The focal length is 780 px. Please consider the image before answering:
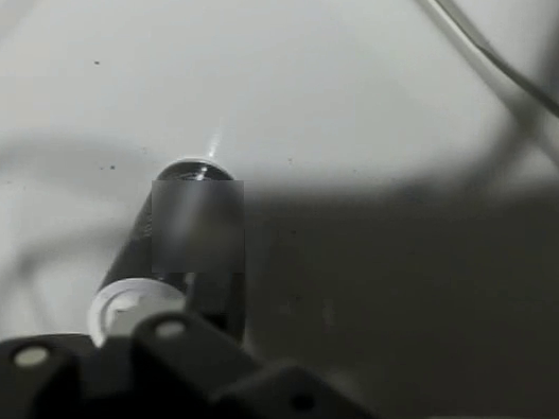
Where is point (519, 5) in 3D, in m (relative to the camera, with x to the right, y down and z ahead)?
(0.098, -0.083, 0.308)

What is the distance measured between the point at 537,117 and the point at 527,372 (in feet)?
0.440

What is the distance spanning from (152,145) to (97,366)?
0.236 m

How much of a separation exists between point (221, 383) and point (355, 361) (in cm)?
30.2

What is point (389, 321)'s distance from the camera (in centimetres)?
38.0

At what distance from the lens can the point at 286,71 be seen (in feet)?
1.056

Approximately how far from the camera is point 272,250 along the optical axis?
36.7 centimetres

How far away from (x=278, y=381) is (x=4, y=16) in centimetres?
27.3

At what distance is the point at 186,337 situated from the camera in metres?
0.116

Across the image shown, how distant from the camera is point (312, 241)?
1.187 feet

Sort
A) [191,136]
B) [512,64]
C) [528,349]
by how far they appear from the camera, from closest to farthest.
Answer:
1. [512,64]
2. [191,136]
3. [528,349]

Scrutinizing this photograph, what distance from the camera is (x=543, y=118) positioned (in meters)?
0.327

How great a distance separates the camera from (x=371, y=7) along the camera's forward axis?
1.004ft

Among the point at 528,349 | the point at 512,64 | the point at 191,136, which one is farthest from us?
the point at 528,349

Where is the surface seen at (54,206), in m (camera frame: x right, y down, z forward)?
(-0.105, -0.002, 0.368)

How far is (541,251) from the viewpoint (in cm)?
35.2

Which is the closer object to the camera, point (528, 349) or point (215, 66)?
point (215, 66)

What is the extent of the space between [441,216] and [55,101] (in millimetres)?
178

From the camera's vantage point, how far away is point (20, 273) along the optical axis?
15.34 inches

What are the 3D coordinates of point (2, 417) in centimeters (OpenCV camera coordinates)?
(-3.4, 2.5, 9.9)

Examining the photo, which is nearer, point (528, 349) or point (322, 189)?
point (322, 189)

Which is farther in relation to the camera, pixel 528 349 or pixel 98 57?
pixel 528 349

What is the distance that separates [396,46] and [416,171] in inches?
2.26
